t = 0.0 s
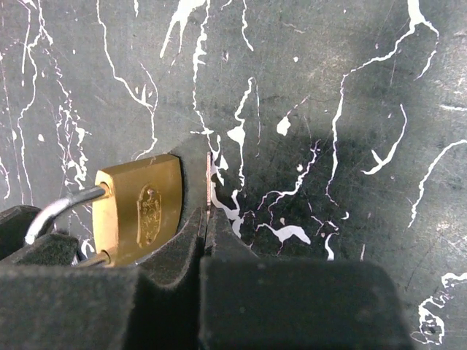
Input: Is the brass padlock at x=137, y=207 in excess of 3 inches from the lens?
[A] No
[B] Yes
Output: [B] Yes
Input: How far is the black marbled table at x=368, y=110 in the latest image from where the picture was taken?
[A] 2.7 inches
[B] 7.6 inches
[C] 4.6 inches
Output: [C] 4.6 inches
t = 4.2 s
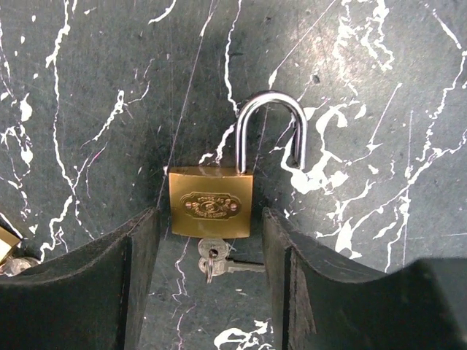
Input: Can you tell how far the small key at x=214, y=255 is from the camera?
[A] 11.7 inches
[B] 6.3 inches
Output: [B] 6.3 inches
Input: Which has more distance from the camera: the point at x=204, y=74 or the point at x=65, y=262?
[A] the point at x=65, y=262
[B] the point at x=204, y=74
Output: [B] the point at x=204, y=74
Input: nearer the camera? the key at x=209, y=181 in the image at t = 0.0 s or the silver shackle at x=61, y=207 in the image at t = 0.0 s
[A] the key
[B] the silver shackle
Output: [B] the silver shackle
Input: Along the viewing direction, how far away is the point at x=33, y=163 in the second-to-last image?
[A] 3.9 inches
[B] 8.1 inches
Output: [B] 8.1 inches
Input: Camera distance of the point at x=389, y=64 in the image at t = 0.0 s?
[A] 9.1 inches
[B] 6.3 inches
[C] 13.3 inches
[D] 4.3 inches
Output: [D] 4.3 inches
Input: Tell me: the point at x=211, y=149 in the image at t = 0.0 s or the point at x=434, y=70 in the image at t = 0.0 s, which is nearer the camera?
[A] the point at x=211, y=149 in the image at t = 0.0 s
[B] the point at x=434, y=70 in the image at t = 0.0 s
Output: [B] the point at x=434, y=70 in the image at t = 0.0 s
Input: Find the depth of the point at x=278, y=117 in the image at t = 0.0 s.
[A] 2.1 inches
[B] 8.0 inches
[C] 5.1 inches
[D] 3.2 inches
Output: [C] 5.1 inches
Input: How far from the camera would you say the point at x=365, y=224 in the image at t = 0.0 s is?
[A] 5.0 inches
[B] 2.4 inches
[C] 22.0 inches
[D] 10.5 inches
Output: [A] 5.0 inches
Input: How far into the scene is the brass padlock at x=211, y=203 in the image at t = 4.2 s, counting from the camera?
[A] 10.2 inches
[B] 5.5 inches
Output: [B] 5.5 inches
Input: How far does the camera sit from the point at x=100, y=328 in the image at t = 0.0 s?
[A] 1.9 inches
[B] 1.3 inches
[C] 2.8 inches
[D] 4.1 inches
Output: [B] 1.3 inches
